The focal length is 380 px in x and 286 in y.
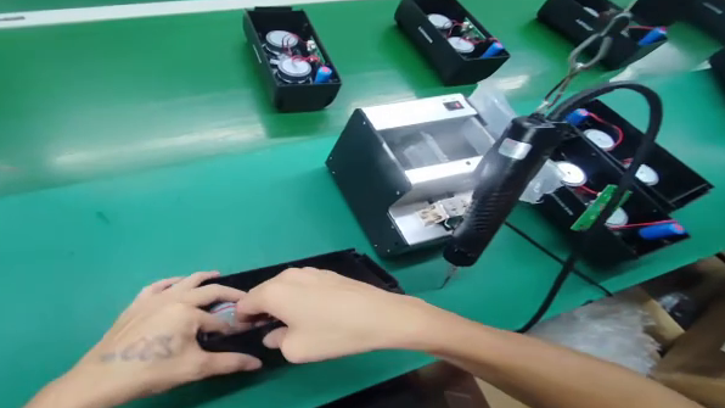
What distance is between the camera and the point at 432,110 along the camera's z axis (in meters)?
0.416

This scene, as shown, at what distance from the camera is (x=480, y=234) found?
1.302ft

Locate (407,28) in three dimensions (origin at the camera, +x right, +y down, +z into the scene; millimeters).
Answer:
(73, -406, 713)

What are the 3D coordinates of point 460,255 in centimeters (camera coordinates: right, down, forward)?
(9.4, 6.9, 40.8)

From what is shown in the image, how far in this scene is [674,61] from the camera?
0.937 meters

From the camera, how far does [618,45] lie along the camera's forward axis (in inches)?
32.91

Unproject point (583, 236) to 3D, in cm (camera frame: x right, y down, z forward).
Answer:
(29.4, 6.0, 59.1)

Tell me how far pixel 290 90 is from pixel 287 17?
17.5 cm

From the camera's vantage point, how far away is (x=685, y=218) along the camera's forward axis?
68.0cm

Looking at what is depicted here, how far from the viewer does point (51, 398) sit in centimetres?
19.8

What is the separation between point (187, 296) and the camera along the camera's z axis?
0.287 m

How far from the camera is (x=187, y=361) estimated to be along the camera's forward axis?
0.796 ft

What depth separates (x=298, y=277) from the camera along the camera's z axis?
0.278 metres

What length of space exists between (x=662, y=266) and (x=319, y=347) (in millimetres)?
562
